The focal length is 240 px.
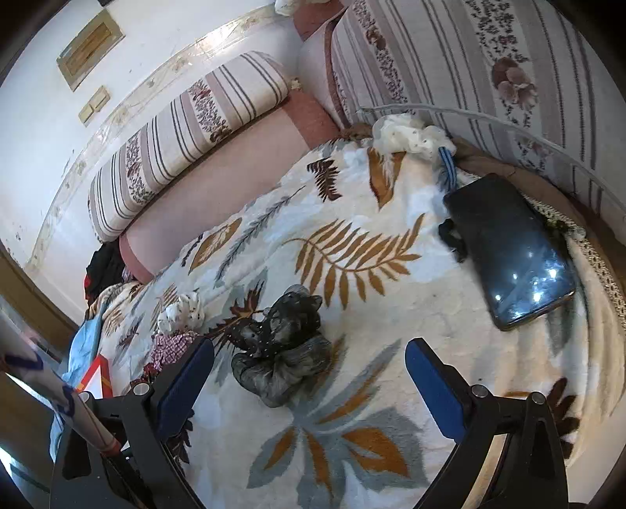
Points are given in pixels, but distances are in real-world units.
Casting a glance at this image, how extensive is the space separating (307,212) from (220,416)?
0.313 metres

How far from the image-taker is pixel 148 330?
0.413 meters

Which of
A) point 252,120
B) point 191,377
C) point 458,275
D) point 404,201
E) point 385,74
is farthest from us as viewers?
point 252,120

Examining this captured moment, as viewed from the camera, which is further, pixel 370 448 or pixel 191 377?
pixel 370 448

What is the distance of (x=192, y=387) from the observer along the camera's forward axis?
8.2 centimetres

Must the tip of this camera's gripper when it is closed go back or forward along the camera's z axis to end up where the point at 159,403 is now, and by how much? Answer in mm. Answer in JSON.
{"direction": "back", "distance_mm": 71}

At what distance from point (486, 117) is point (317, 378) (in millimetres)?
334

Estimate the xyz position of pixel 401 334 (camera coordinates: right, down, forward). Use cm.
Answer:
(7.2, 5.0, 17.2)

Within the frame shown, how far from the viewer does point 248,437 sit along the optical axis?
0.569 feet

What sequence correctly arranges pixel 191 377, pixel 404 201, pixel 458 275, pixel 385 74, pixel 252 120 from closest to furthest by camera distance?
pixel 191 377 < pixel 458 275 < pixel 404 201 < pixel 385 74 < pixel 252 120

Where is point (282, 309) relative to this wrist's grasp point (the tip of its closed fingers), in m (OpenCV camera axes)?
(-0.022, -0.006, 0.056)

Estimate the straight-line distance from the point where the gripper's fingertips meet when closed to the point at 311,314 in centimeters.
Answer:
5.7

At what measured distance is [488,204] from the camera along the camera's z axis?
0.579 feet

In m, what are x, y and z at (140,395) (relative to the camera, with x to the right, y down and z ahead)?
(-0.057, 0.042, 0.058)

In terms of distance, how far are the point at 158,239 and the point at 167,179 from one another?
19.5 centimetres

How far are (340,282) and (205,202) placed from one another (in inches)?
20.40

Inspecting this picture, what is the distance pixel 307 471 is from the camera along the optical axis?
0.132m

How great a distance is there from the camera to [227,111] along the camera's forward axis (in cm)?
47.4

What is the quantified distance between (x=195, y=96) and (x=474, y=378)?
32.41 inches

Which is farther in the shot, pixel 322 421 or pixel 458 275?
pixel 458 275

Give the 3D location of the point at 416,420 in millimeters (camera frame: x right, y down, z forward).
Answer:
(69, 97, 122)

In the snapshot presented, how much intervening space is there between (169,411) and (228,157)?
0.635m

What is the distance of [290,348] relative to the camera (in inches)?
6.83

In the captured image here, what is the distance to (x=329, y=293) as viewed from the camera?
247mm

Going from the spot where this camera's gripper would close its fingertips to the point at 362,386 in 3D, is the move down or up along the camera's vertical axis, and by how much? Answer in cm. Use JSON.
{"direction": "down", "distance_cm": 4.9}

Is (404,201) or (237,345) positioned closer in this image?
(237,345)

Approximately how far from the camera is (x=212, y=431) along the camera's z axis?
19.3cm
